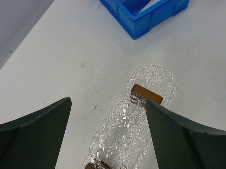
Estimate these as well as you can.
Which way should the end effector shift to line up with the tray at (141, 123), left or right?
Right

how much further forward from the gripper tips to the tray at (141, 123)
55mm

